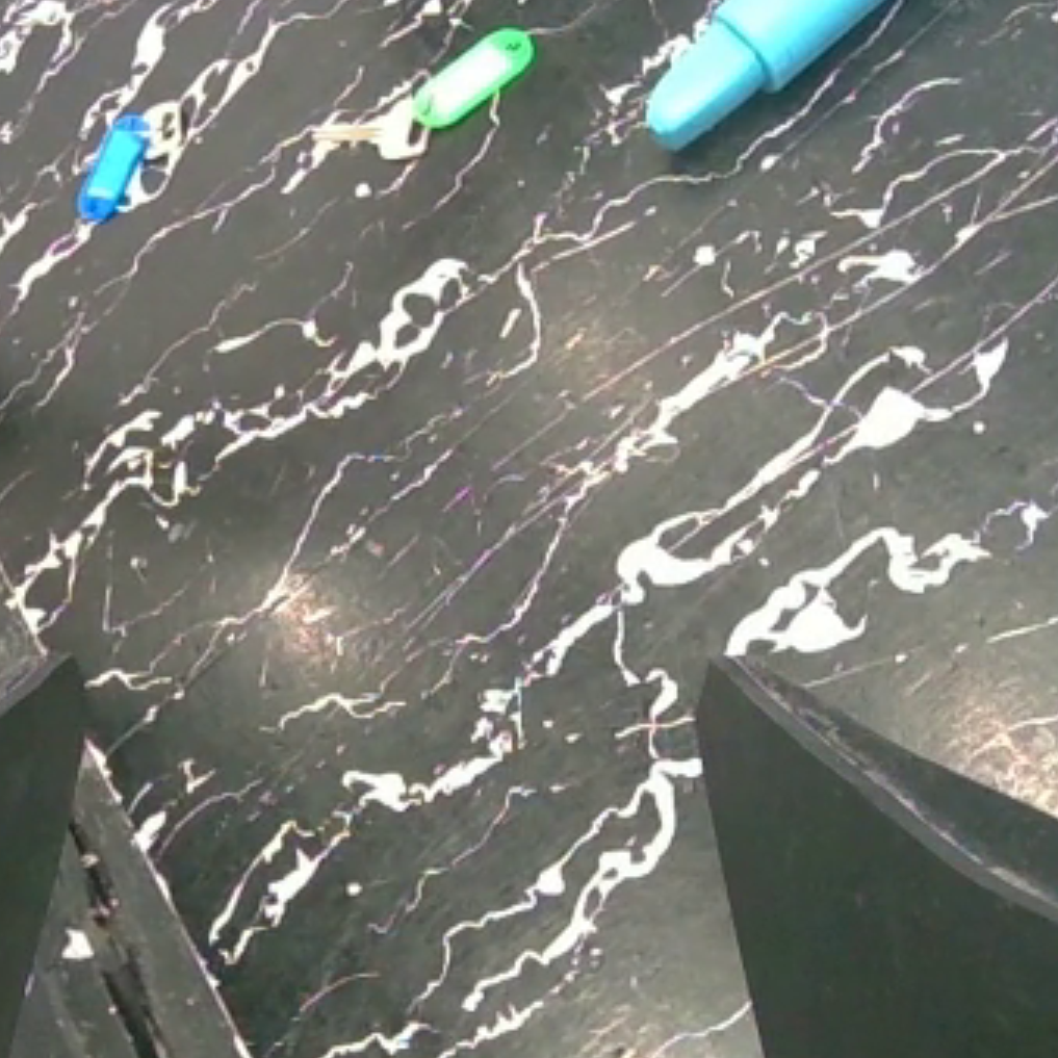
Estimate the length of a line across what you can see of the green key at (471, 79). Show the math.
Real size ≈ 4.9 cm
Edges: (418, 120), (528, 37)
Size in the image = sqrt((528 - 418)^2 + (120 - 37)^2) = 138 px
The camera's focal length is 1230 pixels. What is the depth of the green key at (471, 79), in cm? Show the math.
Distance from the camera = focal length * real size / size in the image = 1230 * 4.9 / 138 = 43.7 cm
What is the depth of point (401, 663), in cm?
37.4
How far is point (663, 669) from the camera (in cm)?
33.7
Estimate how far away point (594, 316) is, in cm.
38.9
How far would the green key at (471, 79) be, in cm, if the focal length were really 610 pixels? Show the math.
Distance from the camera = focal length * real size / size in the image = 610 * 4.9 / 138 = 21.7 cm
